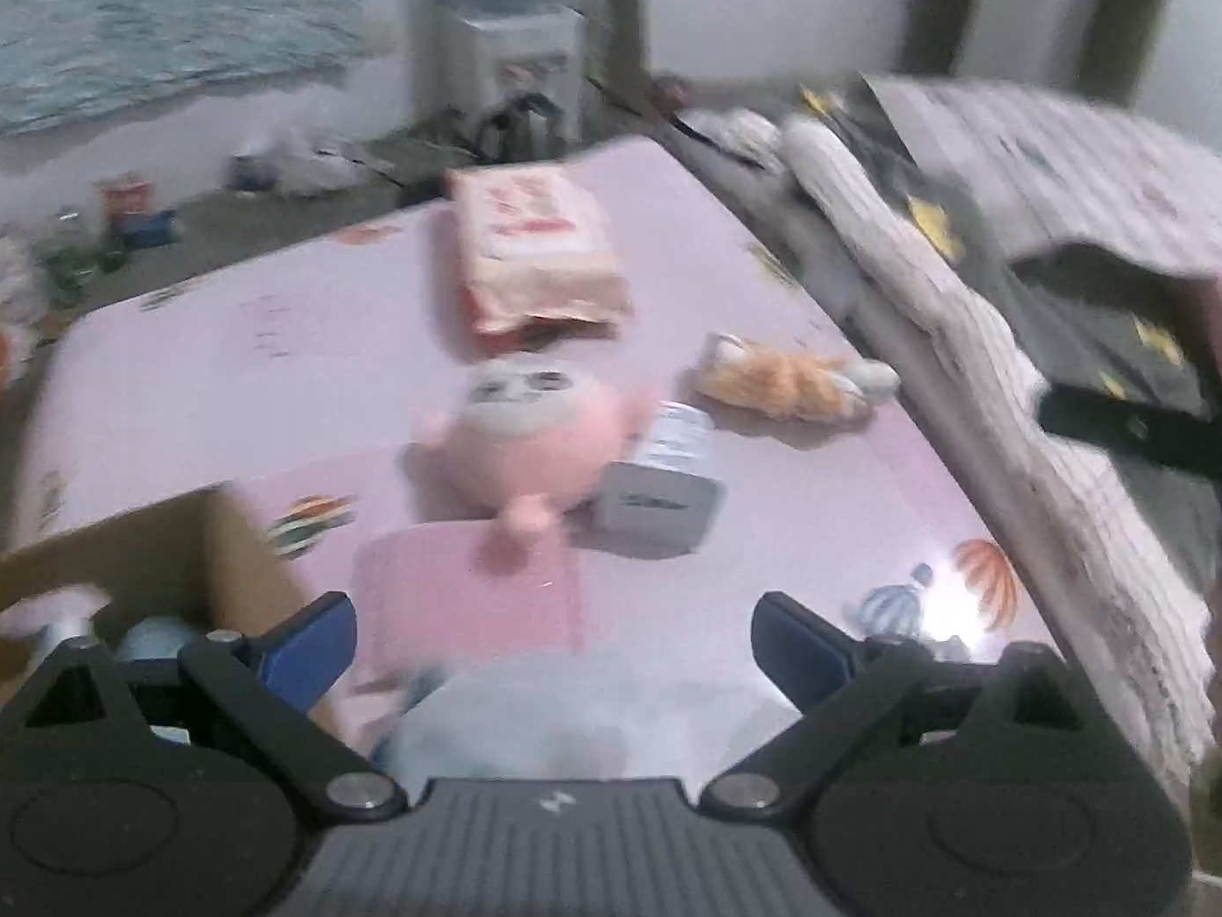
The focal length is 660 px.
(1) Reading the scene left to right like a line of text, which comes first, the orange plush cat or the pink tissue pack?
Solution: the pink tissue pack
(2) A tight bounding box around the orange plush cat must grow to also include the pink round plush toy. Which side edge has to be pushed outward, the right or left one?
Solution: left
